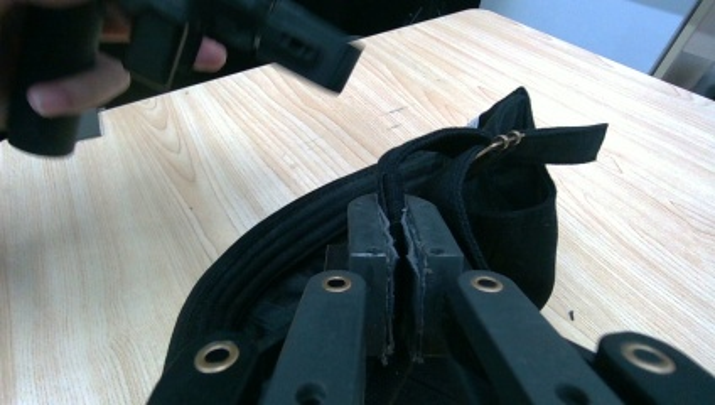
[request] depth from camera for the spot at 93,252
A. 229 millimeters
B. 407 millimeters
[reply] A. 229 millimeters
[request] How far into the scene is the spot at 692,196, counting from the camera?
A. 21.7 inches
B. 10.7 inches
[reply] B. 10.7 inches
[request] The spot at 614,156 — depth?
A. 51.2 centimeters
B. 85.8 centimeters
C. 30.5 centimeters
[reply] C. 30.5 centimeters
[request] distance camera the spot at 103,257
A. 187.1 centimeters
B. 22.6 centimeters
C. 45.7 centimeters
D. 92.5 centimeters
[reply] B. 22.6 centimeters
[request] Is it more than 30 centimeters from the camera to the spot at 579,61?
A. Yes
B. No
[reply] A. Yes
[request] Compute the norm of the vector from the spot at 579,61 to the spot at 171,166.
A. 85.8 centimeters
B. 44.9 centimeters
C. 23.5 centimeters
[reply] B. 44.9 centimeters
